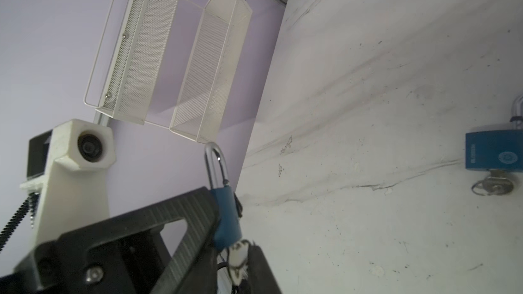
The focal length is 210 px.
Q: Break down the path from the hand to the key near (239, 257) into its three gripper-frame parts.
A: 0.005m right, 0.000m down, 0.000m back
